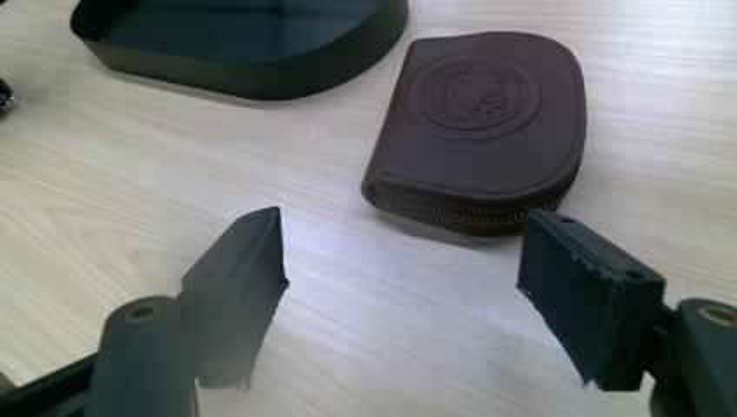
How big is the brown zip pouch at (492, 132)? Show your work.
Real size ≈ 8.6 cm
Edges: (392, 99), (580, 162)
Size in the image = √((580 − 392)² + (162 − 99)²) = 198 px
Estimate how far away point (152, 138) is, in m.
0.246
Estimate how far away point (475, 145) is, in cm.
15.3
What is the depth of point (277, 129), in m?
0.225
